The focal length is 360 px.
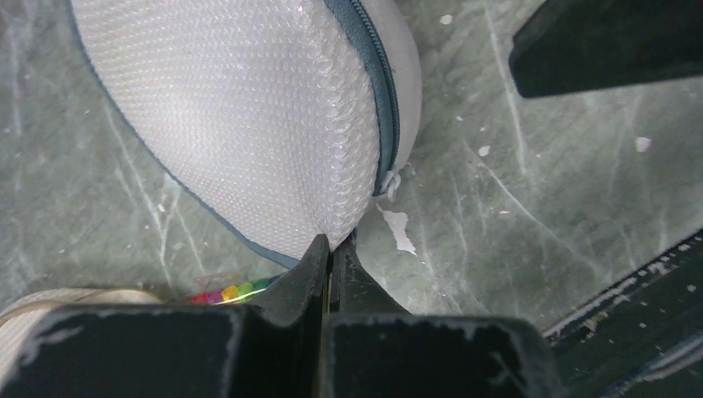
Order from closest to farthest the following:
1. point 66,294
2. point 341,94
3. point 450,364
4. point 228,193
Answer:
point 450,364 < point 341,94 < point 228,193 < point 66,294

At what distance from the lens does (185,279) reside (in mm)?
285

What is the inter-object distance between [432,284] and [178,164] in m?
0.189

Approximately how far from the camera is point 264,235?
0.183 metres

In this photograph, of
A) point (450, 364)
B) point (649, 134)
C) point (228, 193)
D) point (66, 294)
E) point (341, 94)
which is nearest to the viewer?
point (450, 364)

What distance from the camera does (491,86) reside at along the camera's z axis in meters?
0.251

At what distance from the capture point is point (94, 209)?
28.5 cm

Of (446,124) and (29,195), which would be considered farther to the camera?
(29,195)

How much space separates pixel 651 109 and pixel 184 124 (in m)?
0.294

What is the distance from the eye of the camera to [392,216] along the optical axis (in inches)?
10.46

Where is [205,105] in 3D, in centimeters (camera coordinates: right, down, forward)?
(-6.2, -4.0, 15.4)

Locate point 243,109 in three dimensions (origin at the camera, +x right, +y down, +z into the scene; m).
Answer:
(-0.041, -0.034, 0.138)

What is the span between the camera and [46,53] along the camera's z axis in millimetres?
275

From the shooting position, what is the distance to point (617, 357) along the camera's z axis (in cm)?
26.0

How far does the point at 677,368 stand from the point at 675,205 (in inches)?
4.59

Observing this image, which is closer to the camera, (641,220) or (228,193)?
(228,193)

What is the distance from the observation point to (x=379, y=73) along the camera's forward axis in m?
0.104

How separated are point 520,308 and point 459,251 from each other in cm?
6.3

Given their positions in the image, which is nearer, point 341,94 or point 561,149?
point 341,94

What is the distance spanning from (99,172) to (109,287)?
93mm

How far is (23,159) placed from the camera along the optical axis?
28.6cm

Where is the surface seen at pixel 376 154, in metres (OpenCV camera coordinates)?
(0.008, -0.014, 0.113)

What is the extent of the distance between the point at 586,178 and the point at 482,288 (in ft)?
0.349
